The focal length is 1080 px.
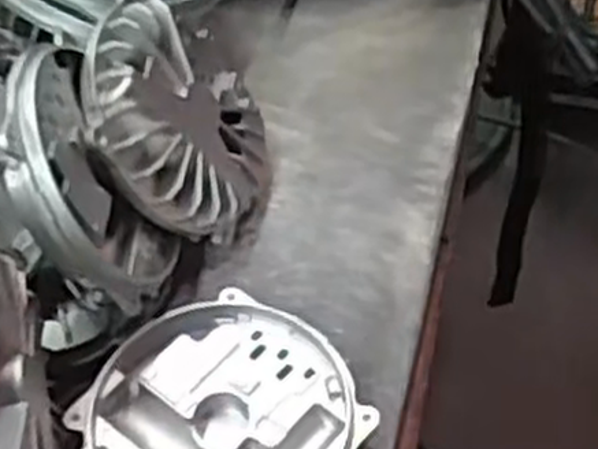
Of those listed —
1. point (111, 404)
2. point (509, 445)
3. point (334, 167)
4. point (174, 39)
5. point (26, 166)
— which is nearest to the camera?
point (26, 166)

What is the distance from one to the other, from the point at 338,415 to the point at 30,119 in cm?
17.1

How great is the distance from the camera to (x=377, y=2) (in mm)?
633

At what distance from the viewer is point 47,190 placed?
41.8 centimetres

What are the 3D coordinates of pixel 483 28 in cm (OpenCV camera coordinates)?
(10.6, -11.3, 61.9)

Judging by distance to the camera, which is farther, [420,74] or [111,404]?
[420,74]

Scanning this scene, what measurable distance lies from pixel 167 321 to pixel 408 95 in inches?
7.71

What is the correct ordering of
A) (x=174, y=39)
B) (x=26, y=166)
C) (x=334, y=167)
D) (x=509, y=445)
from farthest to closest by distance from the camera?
(x=509, y=445), (x=334, y=167), (x=174, y=39), (x=26, y=166)

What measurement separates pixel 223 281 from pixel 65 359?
86 mm

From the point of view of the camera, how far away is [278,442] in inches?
17.53

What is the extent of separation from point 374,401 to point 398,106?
18.2 centimetres

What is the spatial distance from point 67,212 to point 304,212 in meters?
0.149

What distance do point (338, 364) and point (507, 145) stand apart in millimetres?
1192

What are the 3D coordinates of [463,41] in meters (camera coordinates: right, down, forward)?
(0.093, -0.103, 0.611)

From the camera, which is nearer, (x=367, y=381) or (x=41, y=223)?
(x=41, y=223)

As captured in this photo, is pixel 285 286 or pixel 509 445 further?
pixel 509 445

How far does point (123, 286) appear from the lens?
1.463ft

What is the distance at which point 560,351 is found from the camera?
5.915 ft

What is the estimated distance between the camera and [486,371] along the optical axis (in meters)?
1.795

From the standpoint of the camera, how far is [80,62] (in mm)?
475

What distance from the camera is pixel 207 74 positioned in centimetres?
54.1

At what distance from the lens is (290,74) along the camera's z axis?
0.599m

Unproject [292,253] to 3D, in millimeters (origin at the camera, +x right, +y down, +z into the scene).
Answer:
(-3, 14, 518)
